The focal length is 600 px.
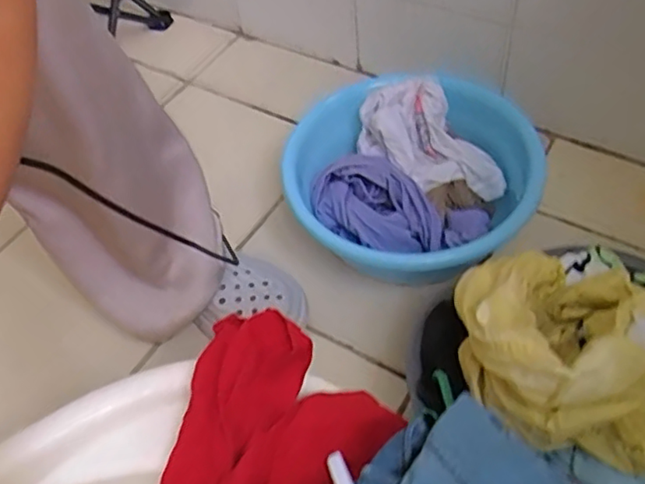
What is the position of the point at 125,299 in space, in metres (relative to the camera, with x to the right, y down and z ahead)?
(-0.228, 0.067, 0.707)

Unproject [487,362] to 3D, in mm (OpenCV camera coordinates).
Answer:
(124, 90, 443)

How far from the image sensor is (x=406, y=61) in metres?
0.958

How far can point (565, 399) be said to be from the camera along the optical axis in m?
0.409

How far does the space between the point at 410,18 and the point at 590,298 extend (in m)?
0.560

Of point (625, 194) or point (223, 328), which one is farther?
point (625, 194)

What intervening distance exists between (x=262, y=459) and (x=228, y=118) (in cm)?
69.4

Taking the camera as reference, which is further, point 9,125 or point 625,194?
point 625,194

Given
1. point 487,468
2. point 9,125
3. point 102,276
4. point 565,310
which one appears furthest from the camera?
point 102,276

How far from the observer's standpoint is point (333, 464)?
325mm

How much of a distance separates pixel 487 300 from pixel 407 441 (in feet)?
0.520

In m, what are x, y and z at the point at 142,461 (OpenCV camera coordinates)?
(-0.133, 0.162, 0.446)

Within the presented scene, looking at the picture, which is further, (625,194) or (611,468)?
(625,194)

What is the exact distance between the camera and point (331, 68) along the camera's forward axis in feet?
3.324

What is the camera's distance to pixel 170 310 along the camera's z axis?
706 millimetres

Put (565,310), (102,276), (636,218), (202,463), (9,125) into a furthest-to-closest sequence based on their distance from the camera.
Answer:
(636,218)
(102,276)
(565,310)
(202,463)
(9,125)

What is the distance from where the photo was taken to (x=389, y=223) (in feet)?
2.386

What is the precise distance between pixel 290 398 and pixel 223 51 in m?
0.861

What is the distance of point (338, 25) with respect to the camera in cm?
97.0

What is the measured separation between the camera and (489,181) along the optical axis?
0.756m

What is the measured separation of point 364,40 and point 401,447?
769 mm

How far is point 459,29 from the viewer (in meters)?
0.869

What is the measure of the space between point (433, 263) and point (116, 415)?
0.348 m
